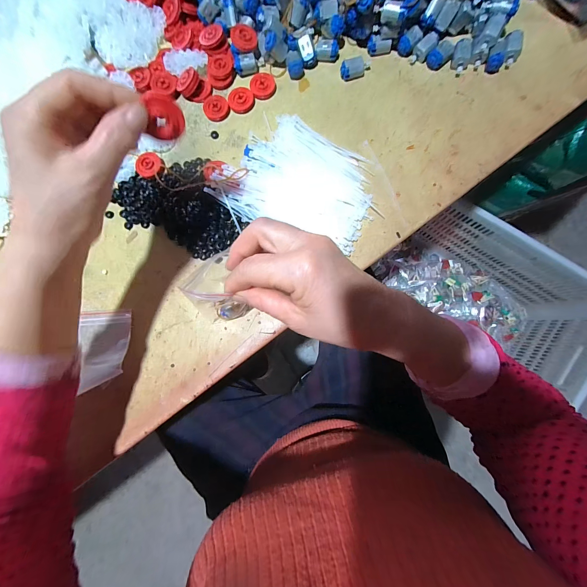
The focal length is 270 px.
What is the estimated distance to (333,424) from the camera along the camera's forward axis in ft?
1.277

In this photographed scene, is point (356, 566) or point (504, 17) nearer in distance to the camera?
point (356, 566)

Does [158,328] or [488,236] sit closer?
[158,328]

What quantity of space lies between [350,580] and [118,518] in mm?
1168

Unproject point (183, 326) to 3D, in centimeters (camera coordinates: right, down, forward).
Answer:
(-13.1, 4.0, 32.0)

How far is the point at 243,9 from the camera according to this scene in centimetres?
33.5

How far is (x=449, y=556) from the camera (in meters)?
0.179

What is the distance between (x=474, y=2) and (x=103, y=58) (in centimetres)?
45.6

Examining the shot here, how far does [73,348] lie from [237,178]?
0.237m

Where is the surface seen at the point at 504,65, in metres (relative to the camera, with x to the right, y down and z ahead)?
(0.250, -0.270, 0.318)

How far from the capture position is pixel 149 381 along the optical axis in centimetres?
31.3

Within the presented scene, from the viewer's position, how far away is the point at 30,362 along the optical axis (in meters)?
0.202

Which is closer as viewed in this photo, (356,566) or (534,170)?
(356,566)

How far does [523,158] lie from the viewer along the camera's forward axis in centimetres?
56.9

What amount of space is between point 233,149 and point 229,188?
6.9cm

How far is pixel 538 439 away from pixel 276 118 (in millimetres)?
427

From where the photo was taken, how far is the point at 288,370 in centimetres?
97.6

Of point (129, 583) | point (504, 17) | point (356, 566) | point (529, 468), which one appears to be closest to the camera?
point (356, 566)

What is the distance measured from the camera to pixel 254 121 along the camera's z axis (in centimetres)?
34.3

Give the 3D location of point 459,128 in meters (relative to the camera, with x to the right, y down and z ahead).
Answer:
(0.198, -0.197, 0.320)

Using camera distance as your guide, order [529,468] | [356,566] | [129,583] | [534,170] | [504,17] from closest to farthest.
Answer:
[356,566], [529,468], [504,17], [534,170], [129,583]

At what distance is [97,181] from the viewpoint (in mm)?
183

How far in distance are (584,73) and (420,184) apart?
0.228 meters
